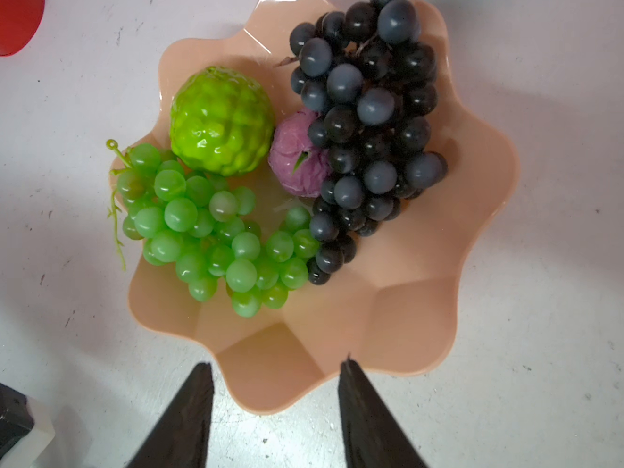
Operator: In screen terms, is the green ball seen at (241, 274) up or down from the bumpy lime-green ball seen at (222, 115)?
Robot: Down
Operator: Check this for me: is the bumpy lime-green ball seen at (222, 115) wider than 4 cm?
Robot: Yes
